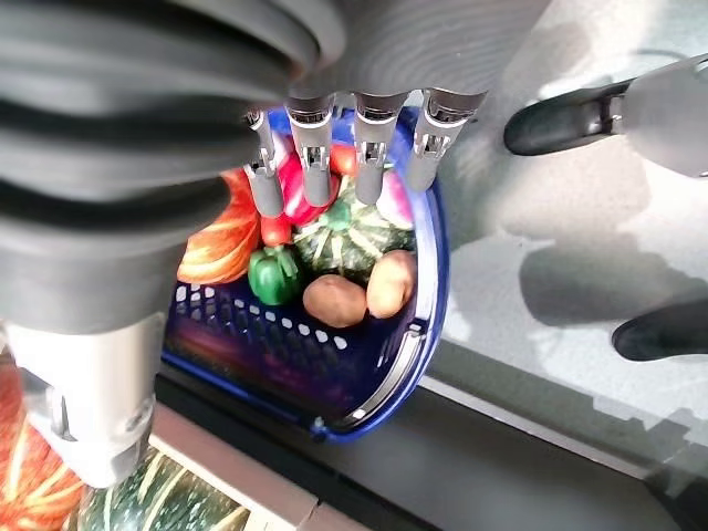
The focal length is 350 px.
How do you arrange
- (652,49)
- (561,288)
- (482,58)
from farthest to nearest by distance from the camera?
(561,288)
(652,49)
(482,58)

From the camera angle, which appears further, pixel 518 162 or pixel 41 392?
pixel 518 162

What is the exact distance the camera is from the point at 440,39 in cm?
7.6

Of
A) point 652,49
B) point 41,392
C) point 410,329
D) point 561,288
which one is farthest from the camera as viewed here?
point 561,288

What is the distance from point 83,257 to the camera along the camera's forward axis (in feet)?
0.171

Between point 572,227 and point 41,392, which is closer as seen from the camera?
point 41,392

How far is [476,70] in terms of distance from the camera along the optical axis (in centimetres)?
8.9

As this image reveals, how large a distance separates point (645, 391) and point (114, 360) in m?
0.780

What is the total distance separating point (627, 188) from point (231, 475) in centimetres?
62.7

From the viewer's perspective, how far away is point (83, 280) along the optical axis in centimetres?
5.5

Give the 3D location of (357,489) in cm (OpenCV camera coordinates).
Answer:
(1.9, 19.1, 32.5)

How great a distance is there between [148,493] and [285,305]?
0.857 ft

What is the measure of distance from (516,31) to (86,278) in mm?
98

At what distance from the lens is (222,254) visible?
0.460 metres

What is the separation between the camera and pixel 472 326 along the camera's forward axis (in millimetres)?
668

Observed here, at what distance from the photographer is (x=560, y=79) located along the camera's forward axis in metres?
0.500

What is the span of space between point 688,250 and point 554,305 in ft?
0.612

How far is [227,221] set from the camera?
444mm

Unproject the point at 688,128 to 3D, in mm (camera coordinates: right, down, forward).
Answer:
(250, -109, 247)

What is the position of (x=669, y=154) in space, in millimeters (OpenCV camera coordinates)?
(264, -102, 279)

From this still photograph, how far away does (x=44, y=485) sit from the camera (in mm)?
353

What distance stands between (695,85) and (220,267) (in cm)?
48.1

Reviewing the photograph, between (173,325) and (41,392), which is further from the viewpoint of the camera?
(173,325)
